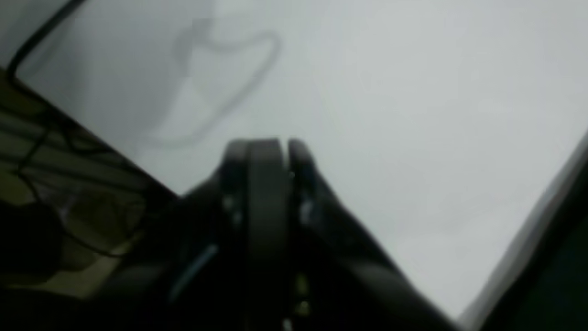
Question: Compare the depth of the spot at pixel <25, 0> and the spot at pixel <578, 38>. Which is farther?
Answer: The spot at pixel <25, 0>.

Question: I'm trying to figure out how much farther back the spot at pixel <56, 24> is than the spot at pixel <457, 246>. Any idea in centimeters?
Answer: The spot at pixel <56, 24> sits 6.3 cm further back.

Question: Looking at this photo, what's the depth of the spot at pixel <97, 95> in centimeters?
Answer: 27.4 cm.

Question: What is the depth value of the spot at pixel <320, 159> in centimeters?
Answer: Roughly 24.4 cm from the viewpoint.

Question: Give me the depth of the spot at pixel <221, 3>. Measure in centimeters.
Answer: That's 27.2 cm.

